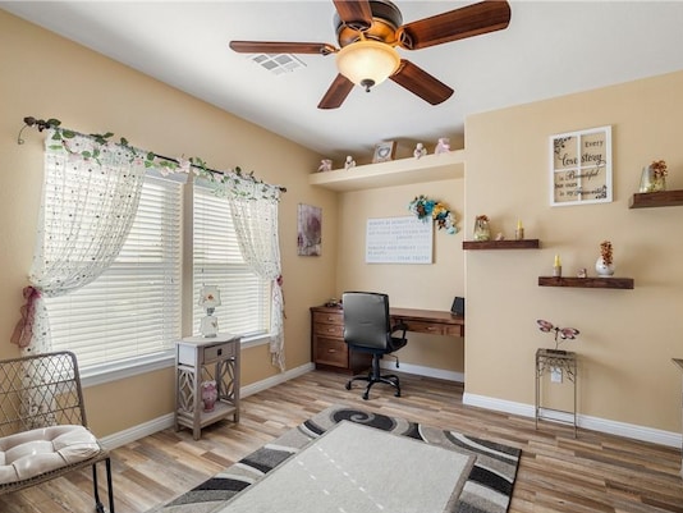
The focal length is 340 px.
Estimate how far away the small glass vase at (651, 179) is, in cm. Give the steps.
Endpoints: (654, 162), (654, 191)
Real size ≈ 19.9 cm
Size in pixels = 191 − 162 = 29 px
Distance = focal length × real size ÷ size in pixels = 340 × 19.9 ÷ 29 = 233.3 cm
